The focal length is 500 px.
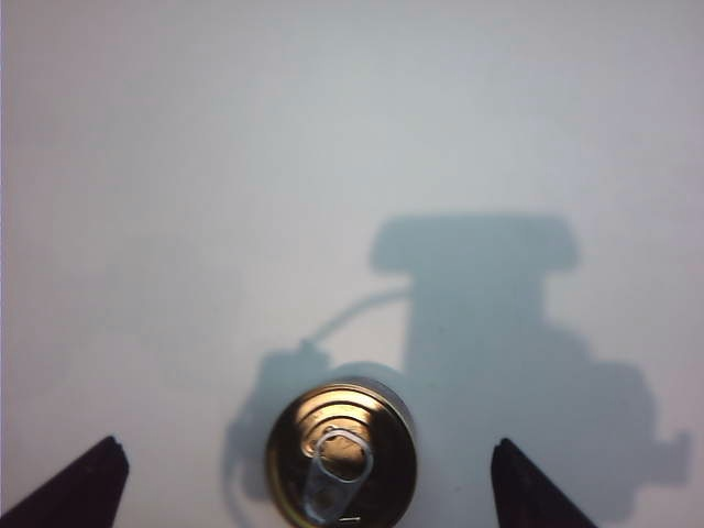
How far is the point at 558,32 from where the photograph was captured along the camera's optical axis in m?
0.233

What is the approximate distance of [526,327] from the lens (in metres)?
0.213

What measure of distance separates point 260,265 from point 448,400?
0.340 feet

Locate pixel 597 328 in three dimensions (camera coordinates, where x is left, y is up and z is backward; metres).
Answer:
(-0.100, -0.027, -0.209)

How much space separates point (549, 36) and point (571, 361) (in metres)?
0.148

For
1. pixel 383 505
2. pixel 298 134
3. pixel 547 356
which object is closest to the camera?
pixel 383 505

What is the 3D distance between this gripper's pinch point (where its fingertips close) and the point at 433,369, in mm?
127

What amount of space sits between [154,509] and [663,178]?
26.4cm

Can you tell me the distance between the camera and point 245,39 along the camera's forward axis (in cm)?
25.4

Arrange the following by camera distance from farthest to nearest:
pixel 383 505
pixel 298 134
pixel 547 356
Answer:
pixel 298 134 > pixel 547 356 > pixel 383 505

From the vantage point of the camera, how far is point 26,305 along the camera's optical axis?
0.245 meters

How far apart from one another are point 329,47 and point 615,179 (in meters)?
0.147

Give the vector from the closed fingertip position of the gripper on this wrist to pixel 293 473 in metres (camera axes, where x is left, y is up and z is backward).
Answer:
(0.015, -0.039, -0.085)

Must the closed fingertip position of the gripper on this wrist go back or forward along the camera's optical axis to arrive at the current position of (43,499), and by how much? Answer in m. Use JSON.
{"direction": "back", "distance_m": 0.018}

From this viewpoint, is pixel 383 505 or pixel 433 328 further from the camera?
pixel 433 328

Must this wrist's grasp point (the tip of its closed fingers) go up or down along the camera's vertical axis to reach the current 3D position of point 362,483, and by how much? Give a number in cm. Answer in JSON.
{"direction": "down", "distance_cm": 4.1}

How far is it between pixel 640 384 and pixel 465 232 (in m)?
0.093

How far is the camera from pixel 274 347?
0.226m

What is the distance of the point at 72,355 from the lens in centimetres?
23.8

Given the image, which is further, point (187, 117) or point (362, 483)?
point (187, 117)

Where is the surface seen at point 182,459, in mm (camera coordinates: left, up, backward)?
(78, -88, -224)

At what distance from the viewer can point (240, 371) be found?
0.226 m

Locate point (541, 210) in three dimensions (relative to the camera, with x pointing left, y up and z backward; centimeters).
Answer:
(-8.1, 2.3, -22.0)

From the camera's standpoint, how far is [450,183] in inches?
8.96

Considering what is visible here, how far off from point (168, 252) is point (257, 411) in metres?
0.087

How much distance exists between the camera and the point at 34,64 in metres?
0.268

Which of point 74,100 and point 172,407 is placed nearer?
point 172,407
